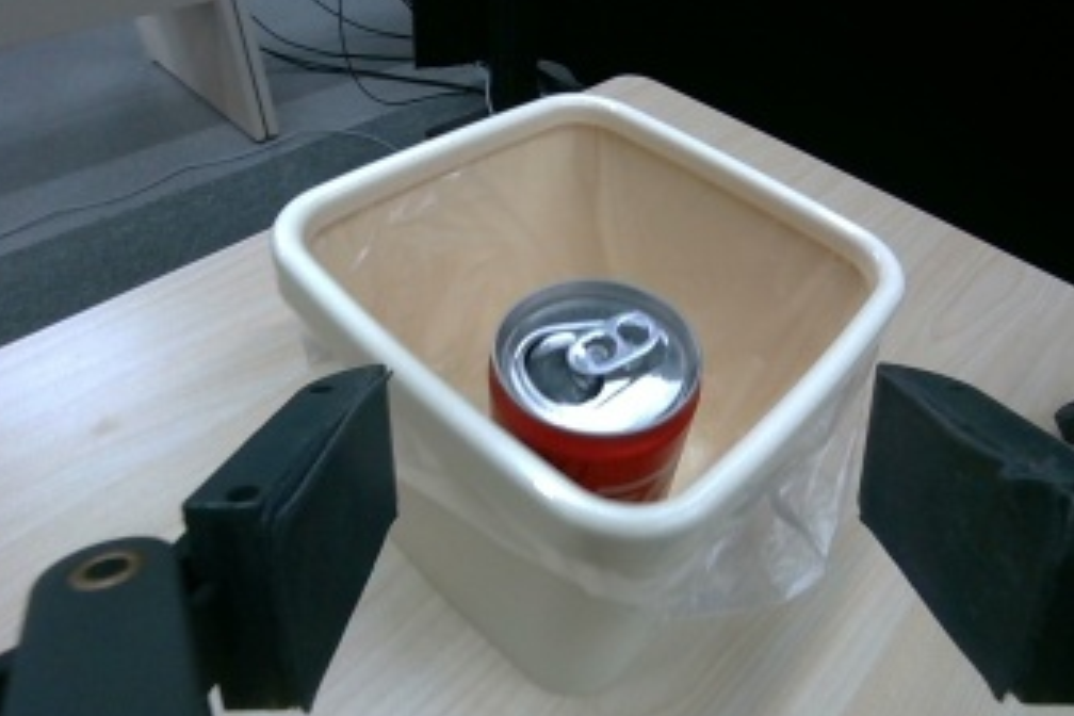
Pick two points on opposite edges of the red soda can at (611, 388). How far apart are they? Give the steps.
True size ≈ 5.2 cm
Opposite edges: (494, 352), (692, 414)
Size in the image = √((692 − 494)² + (414 − 352)²) = 207 px
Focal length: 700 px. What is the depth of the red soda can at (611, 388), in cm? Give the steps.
Depth = focal length × true size / size in the image = 700 × 5.2 / 207 = 17.6 cm
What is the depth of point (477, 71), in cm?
188.0
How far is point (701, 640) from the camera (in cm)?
28.8
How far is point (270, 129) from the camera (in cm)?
157.5
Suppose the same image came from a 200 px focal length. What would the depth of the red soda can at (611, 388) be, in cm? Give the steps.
Depth = focal length × true size / size in the image = 200 × 5.2 / 207 = 5.0 cm
